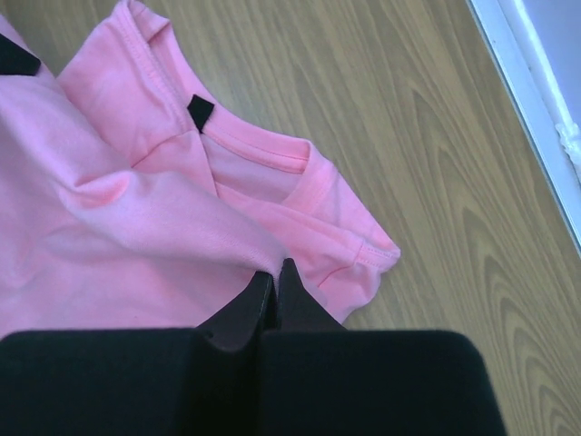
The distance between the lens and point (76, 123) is 16.5 cm.
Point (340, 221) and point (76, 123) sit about 15.4 cm from each other.
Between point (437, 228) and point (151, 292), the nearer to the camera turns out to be point (151, 292).
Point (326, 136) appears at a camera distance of 24.9 cm.
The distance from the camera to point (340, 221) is 23.1 cm.
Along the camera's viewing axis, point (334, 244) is 21.8 cm out.
